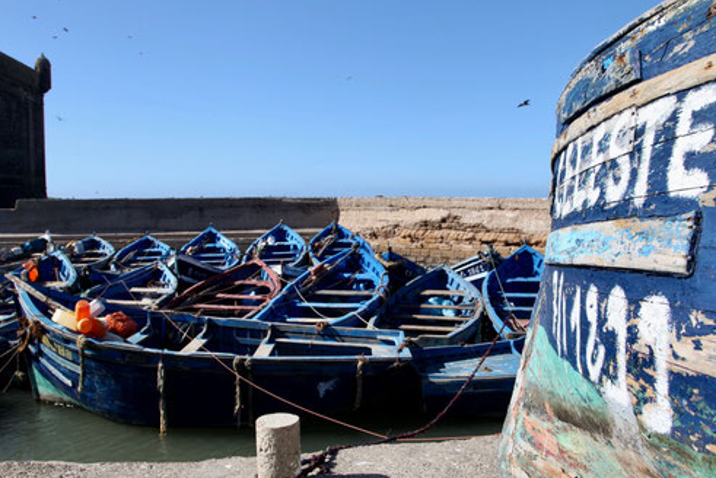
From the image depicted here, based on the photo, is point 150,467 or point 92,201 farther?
point 92,201

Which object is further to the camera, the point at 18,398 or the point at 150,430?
the point at 18,398

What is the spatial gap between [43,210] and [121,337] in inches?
563

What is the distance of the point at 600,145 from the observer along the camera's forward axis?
115 inches

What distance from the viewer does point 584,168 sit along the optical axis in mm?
3110

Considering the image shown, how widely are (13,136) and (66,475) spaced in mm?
28544

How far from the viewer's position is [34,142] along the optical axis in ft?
96.0

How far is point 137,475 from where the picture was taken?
170 inches

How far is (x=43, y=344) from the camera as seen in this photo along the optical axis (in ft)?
22.9

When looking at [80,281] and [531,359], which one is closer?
[531,359]

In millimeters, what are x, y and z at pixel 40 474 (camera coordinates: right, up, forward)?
(-2702, -2009, 4463)

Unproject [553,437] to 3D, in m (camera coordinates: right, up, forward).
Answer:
(1.20, -1.22, 3.09)

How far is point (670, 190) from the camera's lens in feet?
7.61

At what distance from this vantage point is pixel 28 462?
15.9 ft

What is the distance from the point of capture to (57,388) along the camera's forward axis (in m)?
7.07

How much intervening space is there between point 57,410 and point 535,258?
856 cm

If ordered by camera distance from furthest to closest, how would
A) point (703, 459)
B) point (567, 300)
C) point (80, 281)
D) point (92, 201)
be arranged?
1. point (92, 201)
2. point (80, 281)
3. point (567, 300)
4. point (703, 459)

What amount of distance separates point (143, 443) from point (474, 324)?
471 centimetres

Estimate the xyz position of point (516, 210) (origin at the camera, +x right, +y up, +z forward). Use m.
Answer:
(4.63, 0.82, 14.84)

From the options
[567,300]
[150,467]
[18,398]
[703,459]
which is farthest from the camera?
[18,398]

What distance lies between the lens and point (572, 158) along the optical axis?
11.1ft

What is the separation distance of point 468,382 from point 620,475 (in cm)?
321

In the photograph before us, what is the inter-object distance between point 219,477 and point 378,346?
281 cm
